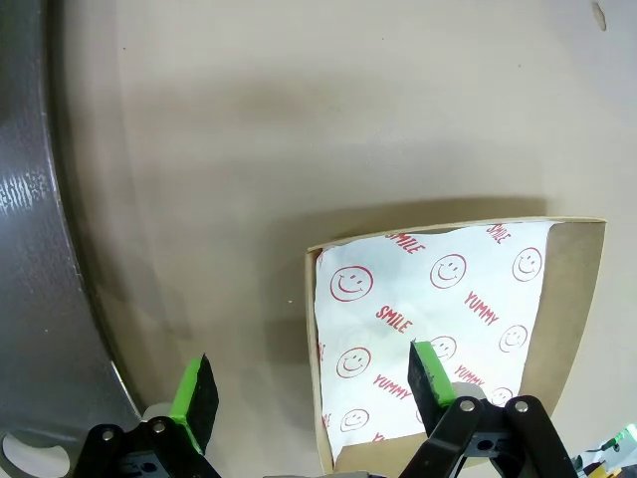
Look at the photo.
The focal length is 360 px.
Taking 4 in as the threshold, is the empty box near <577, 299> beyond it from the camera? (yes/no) yes
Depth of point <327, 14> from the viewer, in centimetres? 11.9 cm
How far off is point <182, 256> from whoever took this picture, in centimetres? 14.8 cm
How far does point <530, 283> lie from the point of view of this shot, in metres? 0.164 m
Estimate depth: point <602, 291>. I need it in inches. 6.8 in
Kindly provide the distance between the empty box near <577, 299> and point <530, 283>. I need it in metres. 0.028 m
